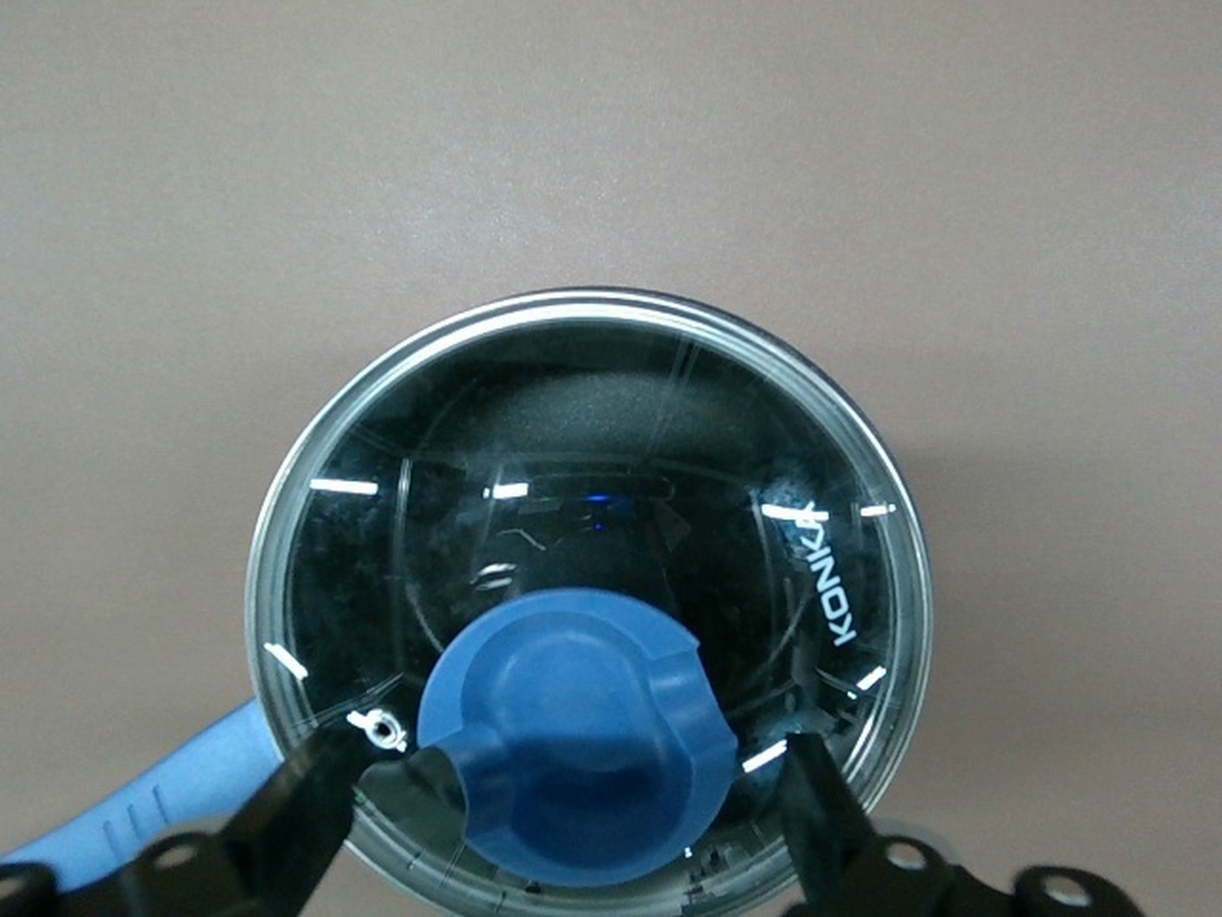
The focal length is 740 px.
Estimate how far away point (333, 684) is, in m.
0.200
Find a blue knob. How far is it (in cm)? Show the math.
Location: (568, 736)
Endpoints: (520, 598), (633, 880)
Apparent size = √((633 - 520)² + (880 - 598)²) = 304 px
Actual size ≈ 6.0 cm
Distance from the camera = focal length · actual size / apparent size = 740 · 6.0 / 304 = 14.6 cm
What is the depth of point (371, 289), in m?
0.257
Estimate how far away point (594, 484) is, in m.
0.197
